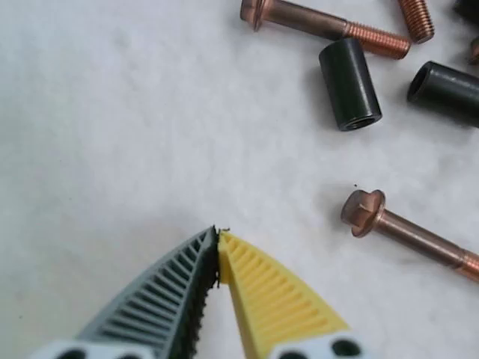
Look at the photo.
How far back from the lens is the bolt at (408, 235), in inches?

4.9

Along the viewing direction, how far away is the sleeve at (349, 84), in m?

0.130

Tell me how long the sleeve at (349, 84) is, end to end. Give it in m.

0.035

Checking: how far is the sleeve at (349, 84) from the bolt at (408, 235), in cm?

6.1

